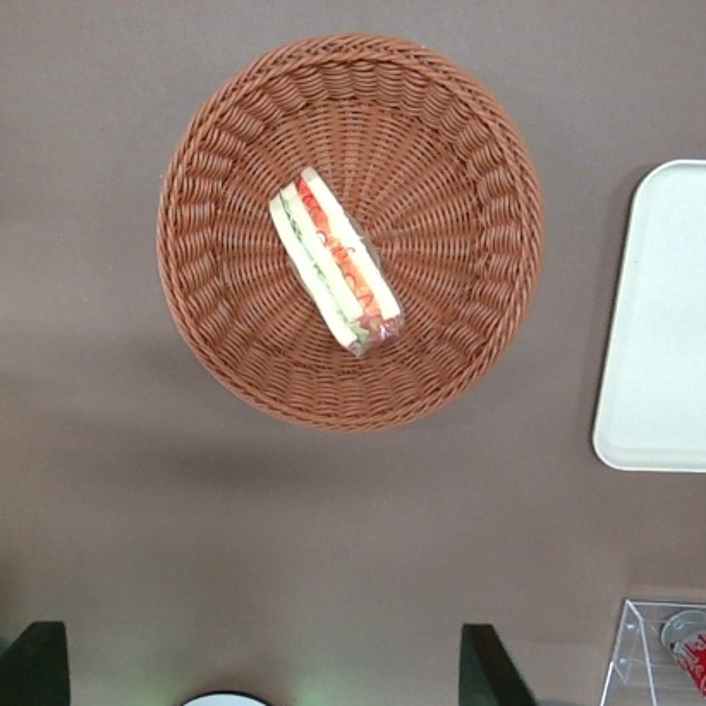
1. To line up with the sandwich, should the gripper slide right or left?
right
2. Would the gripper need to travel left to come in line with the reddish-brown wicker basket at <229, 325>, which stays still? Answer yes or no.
yes
